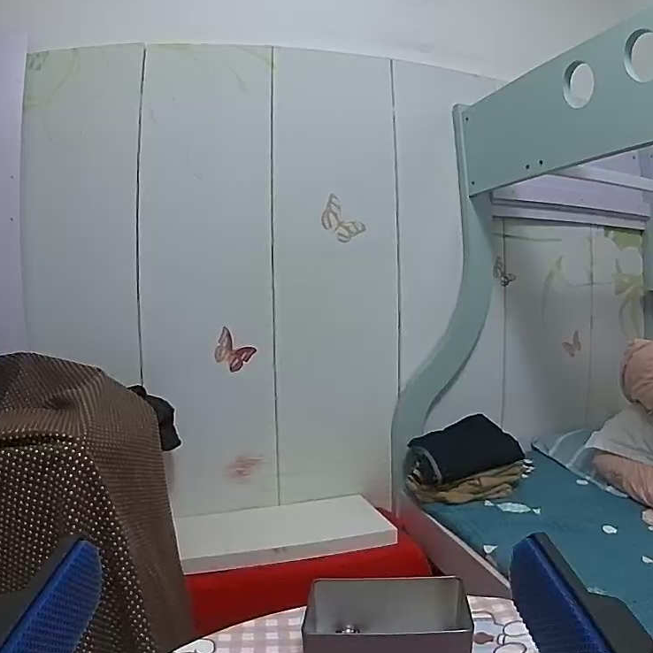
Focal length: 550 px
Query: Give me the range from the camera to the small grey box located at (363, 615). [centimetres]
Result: 51.5 cm
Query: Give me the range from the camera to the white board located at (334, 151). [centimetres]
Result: 161.0 cm
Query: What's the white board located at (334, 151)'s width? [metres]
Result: 0.394 m
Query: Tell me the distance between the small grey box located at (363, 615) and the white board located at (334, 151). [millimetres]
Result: 1467 mm
